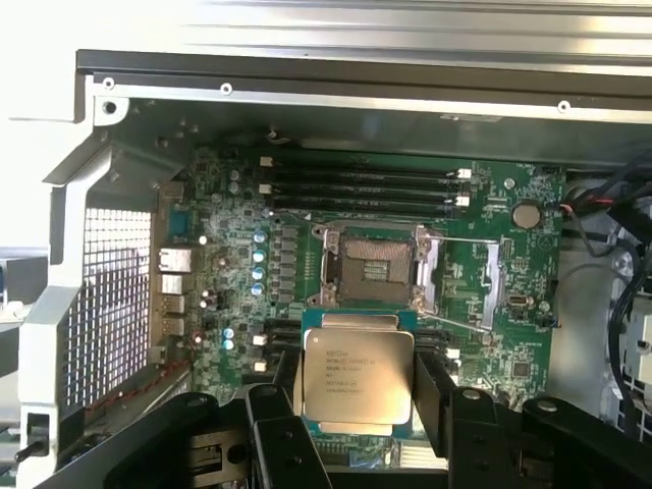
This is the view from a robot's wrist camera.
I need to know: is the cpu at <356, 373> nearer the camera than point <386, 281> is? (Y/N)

Y

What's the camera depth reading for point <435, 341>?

About 0.318 m

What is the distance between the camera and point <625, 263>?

About 0.316 m

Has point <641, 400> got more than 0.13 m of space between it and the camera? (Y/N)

Y

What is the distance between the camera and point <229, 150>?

About 0.320 m

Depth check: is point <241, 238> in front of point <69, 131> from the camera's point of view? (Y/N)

N

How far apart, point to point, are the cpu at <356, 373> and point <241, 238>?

About 0.203 m

